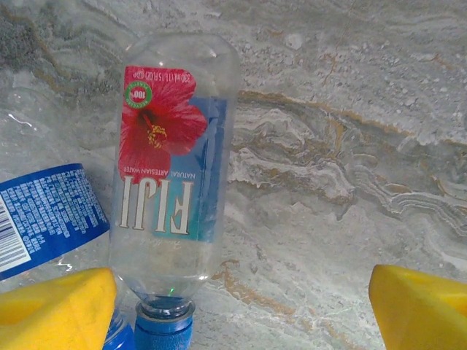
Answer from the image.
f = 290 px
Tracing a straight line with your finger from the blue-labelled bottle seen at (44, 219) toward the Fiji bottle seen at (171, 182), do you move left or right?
right
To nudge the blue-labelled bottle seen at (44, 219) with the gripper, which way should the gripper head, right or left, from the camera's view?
left
